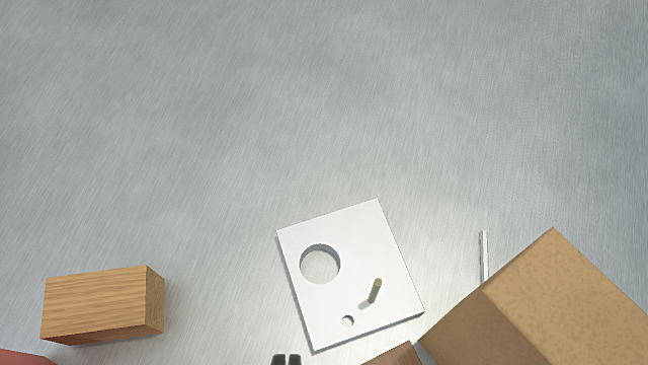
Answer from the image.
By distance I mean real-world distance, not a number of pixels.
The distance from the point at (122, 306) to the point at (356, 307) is 140 mm.
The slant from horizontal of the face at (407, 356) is 0 deg.
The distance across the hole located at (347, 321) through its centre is 8 mm.
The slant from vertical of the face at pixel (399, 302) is 90 deg.
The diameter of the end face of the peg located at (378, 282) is 5 mm.
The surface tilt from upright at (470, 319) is 0 deg.
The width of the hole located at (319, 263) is 27 mm.
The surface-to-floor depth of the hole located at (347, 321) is 9 mm.
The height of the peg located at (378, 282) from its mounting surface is 49 mm.
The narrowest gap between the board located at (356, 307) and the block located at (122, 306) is 80 mm.
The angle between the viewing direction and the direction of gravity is 25 deg.
